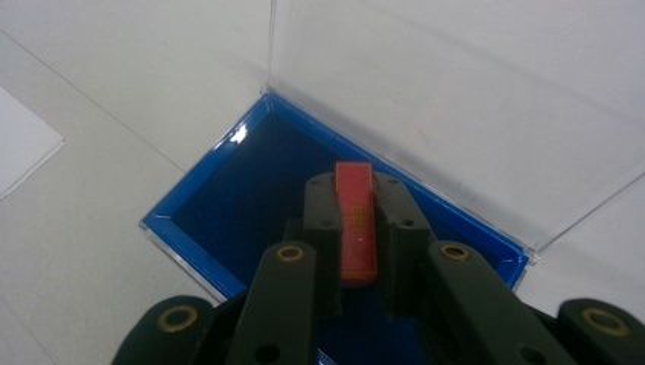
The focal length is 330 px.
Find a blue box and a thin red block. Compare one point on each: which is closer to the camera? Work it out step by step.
Blue box: pixel (228, 198), depth ~ 14.1 cm
Thin red block: pixel (355, 224), depth ~ 9.3 cm
Comparison: 9.3 < 14.1
Answer: thin red block
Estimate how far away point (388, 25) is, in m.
0.194
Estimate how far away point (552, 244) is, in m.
0.141
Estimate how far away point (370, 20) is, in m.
0.197
